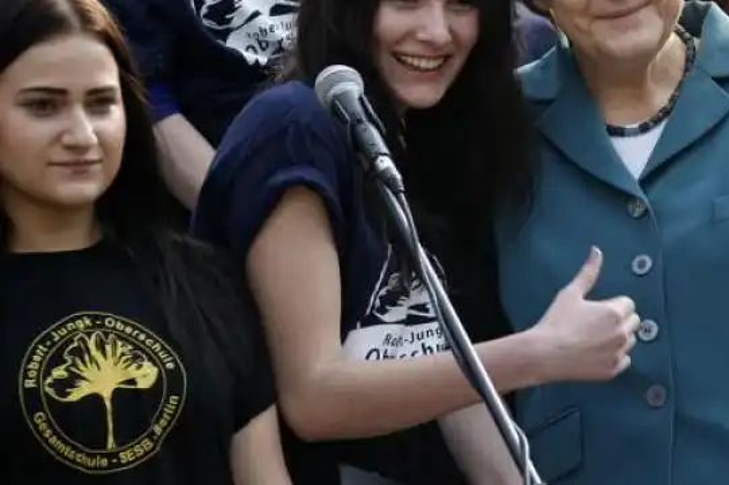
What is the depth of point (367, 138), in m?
6.535
